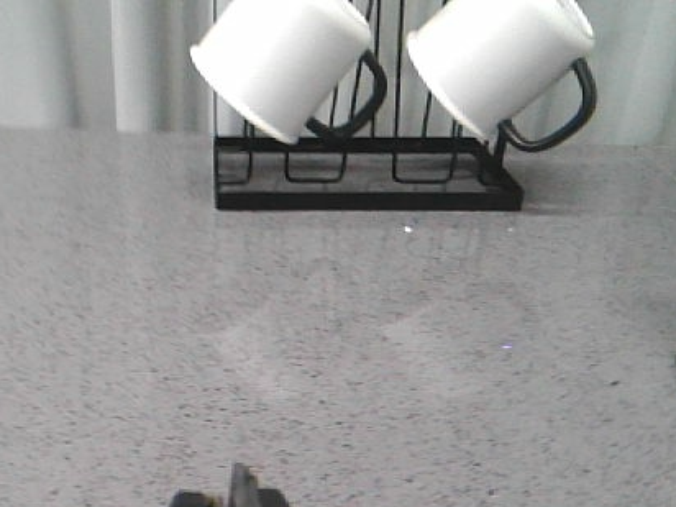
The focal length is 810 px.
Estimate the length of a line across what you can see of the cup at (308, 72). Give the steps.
Physical span ~ 12.2 cm
Endpoints: (200, 72), (384, 72)
Apparent span = 384 - 200 = 184 px
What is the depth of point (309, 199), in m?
0.586
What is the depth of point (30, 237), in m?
0.542
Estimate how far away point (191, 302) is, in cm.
47.0
